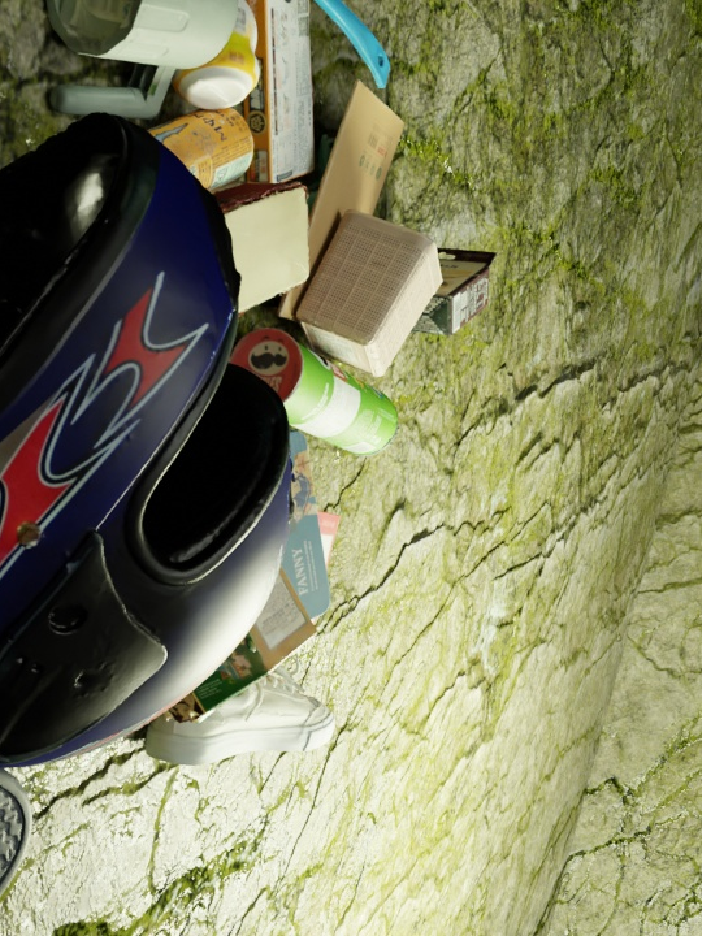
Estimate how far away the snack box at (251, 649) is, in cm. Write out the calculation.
Edge pixels: (290, 582), (177, 721)
Physical size across the line of sight ≈ 14.0 cm
Apparent size = √((290 - 177)² + (721 - 582)²) = 179 px
Focal length ≈ 1190 px
Depth = focal length · physical size / apparent size = 1190 · 14.0 / 179 = 93.1 cm
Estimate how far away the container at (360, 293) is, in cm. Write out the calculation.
Edge pixels: (404, 226), (338, 361)
Physical size across the line of sight ≈ 13.4 cm
Apparent size = √((404 - 338)² + (361 - 226)²) = 150 px
Depth = focal length · physical size / apparent size = 1190 · 13.4 / 150 = 106.3 cm
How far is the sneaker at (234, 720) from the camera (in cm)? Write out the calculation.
Edge pixels: (144, 743), (335, 717)
Physical size across the line of sight ≈ 17.2 cm
Apparent size = √((335 - 144)² + (743 - 717)²) = 193 px
Depth = focal length · physical size / apparent size = 1190 · 17.2 / 193 = 106.1 cm
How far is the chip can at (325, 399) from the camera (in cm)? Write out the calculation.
Edge pixels: (235, 345), (390, 441)
Physical size across the line of sight ≈ 16.6 cm
Apparent size = √((390 - 235)² + (441 - 345)²) = 182 px
Depth = focal length · physical size / apparent size = 1190 · 16.6 / 182 = 108.5 cm
